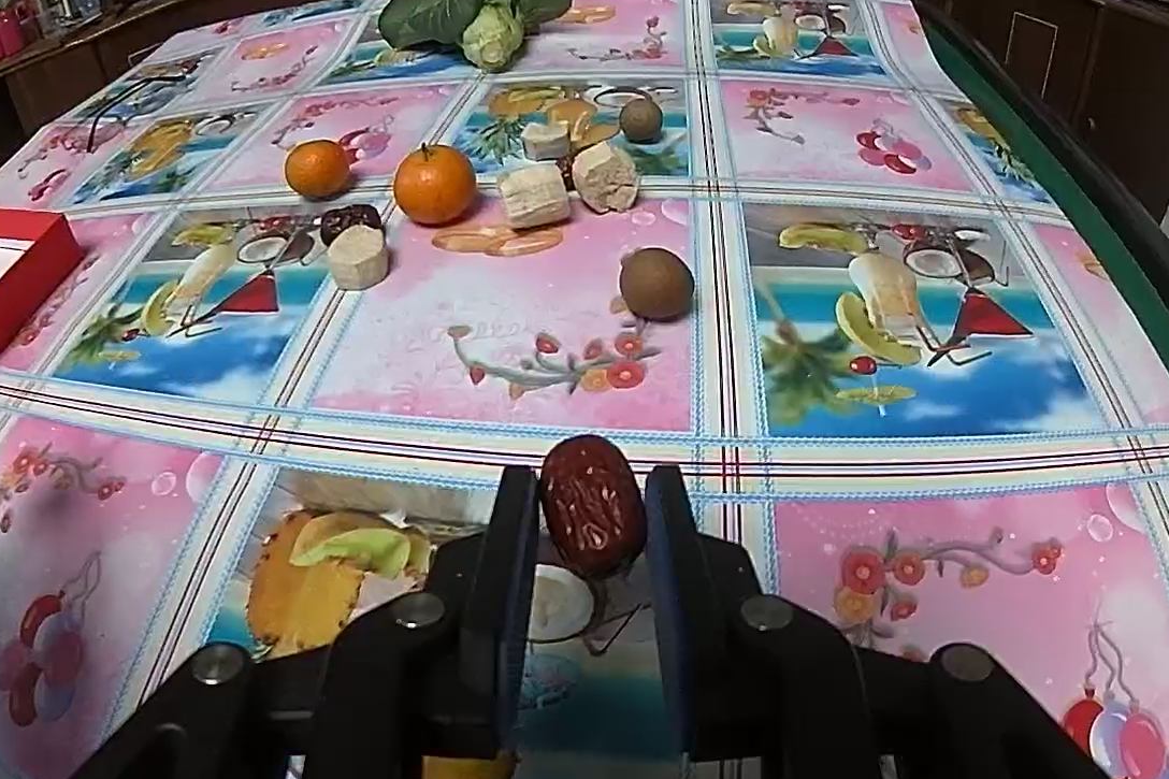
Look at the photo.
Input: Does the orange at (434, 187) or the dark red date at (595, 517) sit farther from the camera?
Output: the orange
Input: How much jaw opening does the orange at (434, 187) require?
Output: 3.5 centimetres
